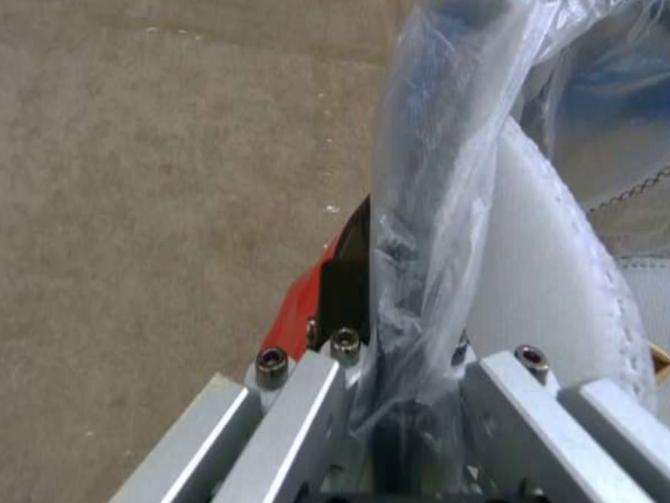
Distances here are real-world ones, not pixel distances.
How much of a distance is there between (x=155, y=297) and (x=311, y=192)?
277 millimetres

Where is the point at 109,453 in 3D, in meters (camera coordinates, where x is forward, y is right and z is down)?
(0.414, -0.256, 0.171)

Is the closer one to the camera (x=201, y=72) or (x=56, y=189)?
(x=56, y=189)

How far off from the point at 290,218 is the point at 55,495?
1.284 ft

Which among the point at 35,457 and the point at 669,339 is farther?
the point at 35,457

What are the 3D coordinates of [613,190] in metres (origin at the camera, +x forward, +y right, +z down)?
(0.165, 0.127, -0.021)

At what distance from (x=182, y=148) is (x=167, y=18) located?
0.993 ft

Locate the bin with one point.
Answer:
[431,170]

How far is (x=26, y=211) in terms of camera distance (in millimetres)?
526

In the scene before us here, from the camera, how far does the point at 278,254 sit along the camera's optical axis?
575 millimetres

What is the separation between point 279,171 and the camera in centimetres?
65.1

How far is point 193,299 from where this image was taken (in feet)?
1.692

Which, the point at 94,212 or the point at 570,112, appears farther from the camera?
the point at 94,212

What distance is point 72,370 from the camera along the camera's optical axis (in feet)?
1.459

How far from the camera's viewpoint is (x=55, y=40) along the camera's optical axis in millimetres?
693

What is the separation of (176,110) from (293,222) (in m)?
0.277

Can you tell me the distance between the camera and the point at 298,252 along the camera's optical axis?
0.583 m

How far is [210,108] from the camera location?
0.688 metres
